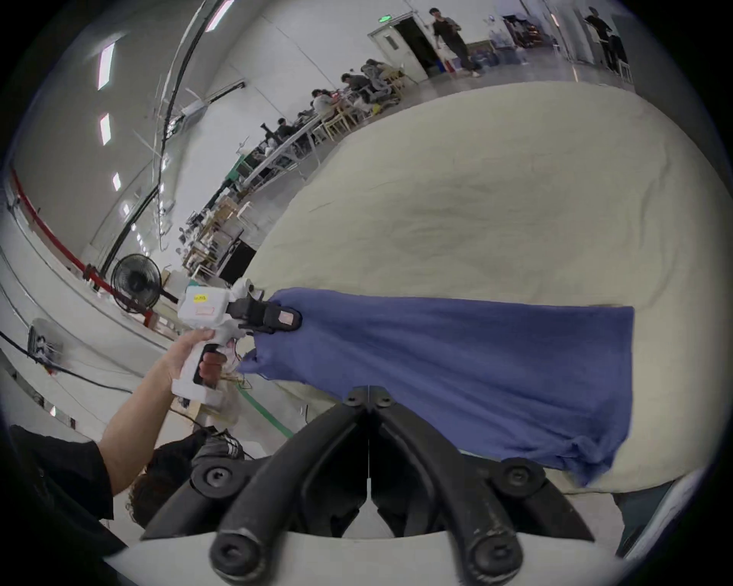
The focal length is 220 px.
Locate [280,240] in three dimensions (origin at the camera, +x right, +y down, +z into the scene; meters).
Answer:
(-0.351, -0.216, 0.819)

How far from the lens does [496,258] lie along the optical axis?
11.40 inches

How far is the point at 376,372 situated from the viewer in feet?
0.925

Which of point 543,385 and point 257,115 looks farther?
point 257,115

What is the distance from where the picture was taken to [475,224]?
340mm

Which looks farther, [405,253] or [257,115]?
[257,115]

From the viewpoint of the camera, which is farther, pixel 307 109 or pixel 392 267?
pixel 307 109

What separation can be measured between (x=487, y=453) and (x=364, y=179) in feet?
2.517

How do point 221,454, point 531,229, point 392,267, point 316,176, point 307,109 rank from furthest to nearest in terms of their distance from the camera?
point 307,109 > point 316,176 > point 221,454 > point 392,267 > point 531,229

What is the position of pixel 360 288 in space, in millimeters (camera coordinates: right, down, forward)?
(-11, -9, 419)

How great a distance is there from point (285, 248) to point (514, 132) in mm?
828

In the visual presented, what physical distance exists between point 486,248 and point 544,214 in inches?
5.03

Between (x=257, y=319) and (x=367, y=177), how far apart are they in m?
0.590

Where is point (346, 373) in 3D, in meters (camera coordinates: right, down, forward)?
(-0.028, 0.113, 0.294)

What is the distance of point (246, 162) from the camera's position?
6199 mm

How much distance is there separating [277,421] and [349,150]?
5.065 ft

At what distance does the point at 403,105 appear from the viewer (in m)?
3.108

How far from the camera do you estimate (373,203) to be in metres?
0.557

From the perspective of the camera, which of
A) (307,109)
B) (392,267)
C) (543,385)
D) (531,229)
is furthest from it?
(307,109)

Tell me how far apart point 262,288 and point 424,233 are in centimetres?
56.3

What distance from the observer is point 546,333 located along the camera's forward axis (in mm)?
196

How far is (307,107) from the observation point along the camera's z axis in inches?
223.84

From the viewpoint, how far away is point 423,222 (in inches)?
16.27
